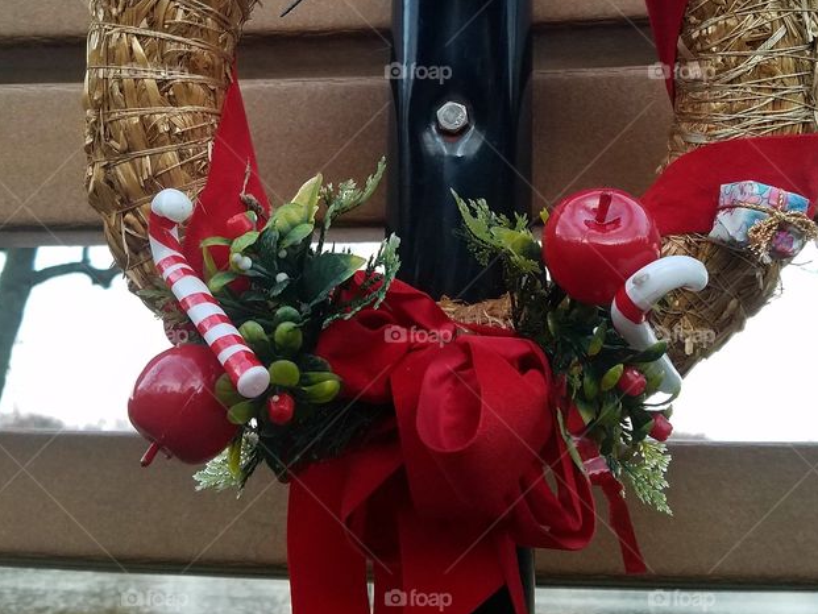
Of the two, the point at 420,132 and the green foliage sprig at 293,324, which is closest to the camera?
green foliage sprig at 293,324
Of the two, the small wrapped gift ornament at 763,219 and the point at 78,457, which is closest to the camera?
small wrapped gift ornament at 763,219
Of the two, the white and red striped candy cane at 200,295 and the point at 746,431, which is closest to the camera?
white and red striped candy cane at 200,295
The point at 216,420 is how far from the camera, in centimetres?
57.5
